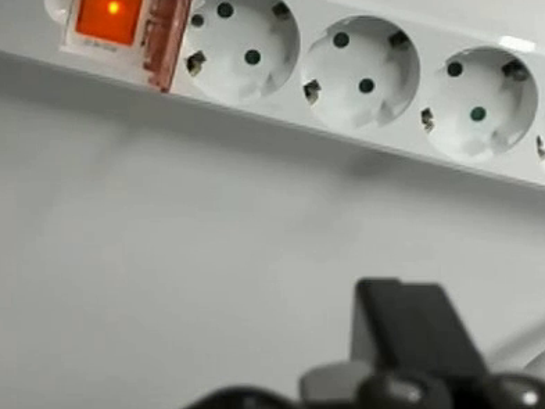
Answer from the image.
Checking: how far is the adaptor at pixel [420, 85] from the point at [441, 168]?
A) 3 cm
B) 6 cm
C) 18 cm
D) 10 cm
B) 6 cm
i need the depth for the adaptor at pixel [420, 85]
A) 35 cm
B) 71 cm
A) 35 cm
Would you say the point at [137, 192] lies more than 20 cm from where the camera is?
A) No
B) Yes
B) Yes
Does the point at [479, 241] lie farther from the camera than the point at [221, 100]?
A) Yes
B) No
A) Yes
